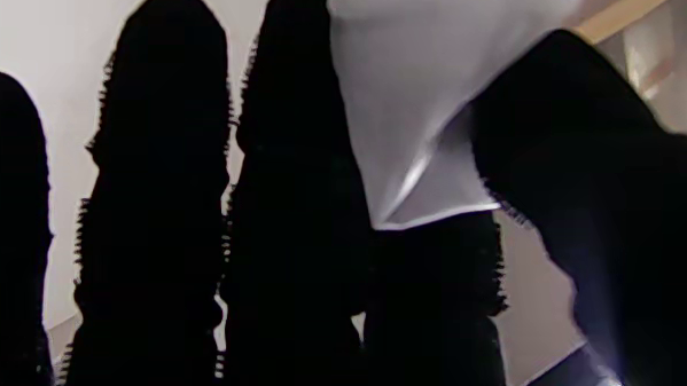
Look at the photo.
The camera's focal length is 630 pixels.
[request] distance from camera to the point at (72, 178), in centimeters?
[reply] 59.7 cm
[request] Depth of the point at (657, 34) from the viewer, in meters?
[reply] 0.798 m
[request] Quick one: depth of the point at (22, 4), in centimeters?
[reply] 50.2 cm
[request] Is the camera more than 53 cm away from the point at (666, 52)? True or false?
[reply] True
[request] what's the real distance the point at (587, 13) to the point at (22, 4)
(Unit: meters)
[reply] 0.595 m
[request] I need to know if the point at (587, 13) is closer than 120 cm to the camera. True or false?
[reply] True
